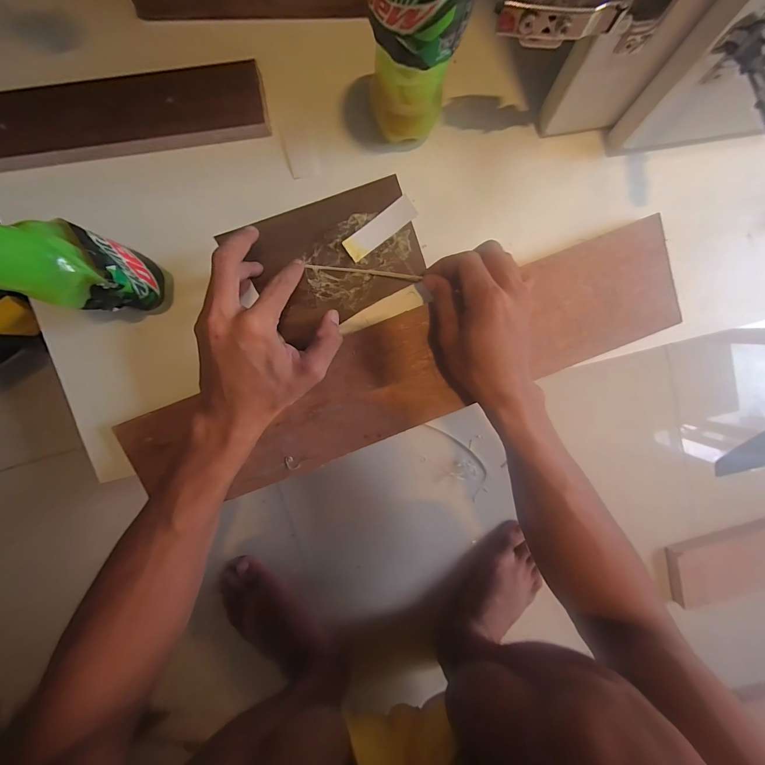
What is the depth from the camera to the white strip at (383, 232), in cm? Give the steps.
Edge pixels: (348, 254), (412, 204)
Real size across the view ≈ 7.9 cm
Size in pixels = √((412 − 348)² + (254 − 204)²) = 81 px
Focal length ≈ 330 px
Distance = focal length × real size ÷ size in pixels = 330 × 7.9 ÷ 81 = 32.2 cm
